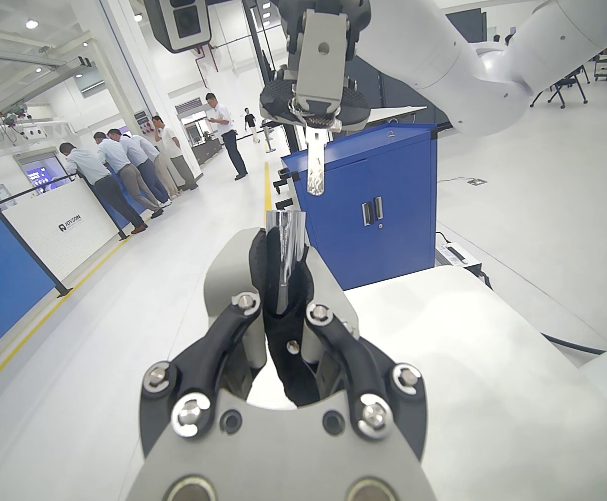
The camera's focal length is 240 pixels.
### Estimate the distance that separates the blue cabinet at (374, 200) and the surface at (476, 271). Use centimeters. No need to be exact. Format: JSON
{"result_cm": 78}

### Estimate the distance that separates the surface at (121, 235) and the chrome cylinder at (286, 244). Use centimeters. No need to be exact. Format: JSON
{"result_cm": 456}

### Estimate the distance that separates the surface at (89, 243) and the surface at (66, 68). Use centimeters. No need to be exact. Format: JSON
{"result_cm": 400}

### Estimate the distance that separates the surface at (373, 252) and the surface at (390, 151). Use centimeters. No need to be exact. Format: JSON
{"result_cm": 48}

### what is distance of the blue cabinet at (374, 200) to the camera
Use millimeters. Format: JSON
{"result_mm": 1099}

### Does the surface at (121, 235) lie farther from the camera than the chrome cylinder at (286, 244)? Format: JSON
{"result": true}

